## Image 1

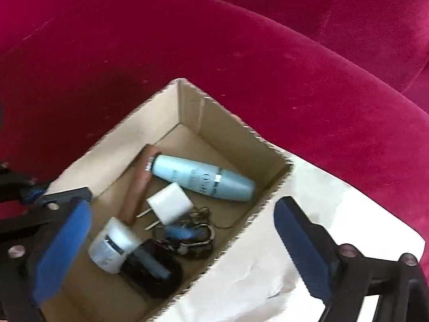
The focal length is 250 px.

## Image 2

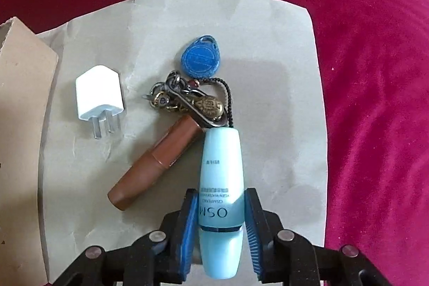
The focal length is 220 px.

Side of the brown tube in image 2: left.
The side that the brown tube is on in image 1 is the left.
